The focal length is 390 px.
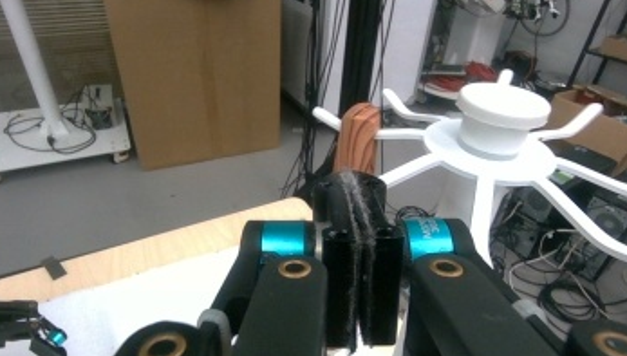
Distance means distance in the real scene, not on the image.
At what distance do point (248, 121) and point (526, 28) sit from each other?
2.156 metres

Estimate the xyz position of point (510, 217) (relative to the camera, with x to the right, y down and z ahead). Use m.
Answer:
(0.778, 0.158, 1.558)

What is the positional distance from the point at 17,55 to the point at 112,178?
95.1 cm

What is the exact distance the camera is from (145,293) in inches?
22.31

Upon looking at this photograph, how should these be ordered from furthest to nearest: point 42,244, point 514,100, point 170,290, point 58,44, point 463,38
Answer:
point 463,38, point 58,44, point 42,244, point 170,290, point 514,100

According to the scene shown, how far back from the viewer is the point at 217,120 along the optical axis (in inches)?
76.23

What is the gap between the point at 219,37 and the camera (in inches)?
67.92

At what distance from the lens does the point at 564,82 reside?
272.6 centimetres

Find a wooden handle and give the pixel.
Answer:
(358,138)

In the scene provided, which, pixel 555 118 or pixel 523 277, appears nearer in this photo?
pixel 523 277

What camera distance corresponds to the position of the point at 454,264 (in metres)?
0.071

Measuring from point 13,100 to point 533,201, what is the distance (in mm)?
2669

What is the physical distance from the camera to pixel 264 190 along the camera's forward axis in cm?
183.4

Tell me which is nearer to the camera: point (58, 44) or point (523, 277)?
point (523, 277)

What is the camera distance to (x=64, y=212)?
1.622 metres

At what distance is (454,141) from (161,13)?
5.637 feet

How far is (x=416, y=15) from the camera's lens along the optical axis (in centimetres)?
222.8

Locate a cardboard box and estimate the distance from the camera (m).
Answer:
[192,64], 1.741 m

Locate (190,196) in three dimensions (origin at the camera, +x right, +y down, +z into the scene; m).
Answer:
(-0.556, 0.083, 1.763)
